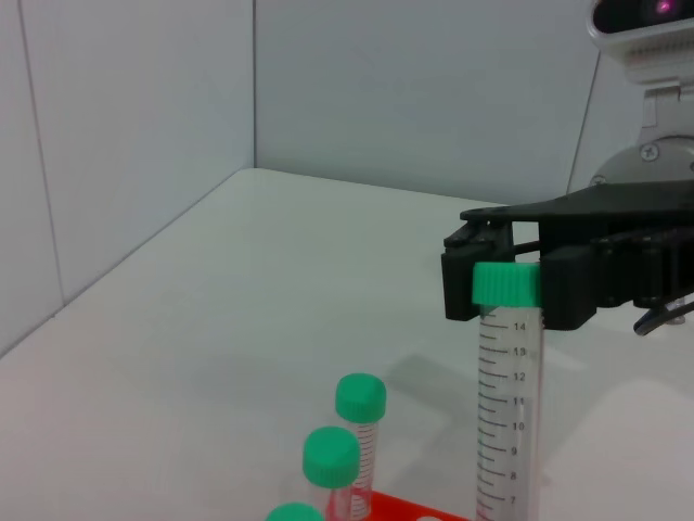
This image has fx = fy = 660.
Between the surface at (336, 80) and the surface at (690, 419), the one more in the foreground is the surface at (690, 419).
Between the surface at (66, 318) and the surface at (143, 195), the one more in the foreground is the surface at (66, 318).
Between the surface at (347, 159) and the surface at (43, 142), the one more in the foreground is the surface at (43, 142).
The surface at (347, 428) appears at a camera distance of 27.0 cm.
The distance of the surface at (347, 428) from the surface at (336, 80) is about 57.1 cm.
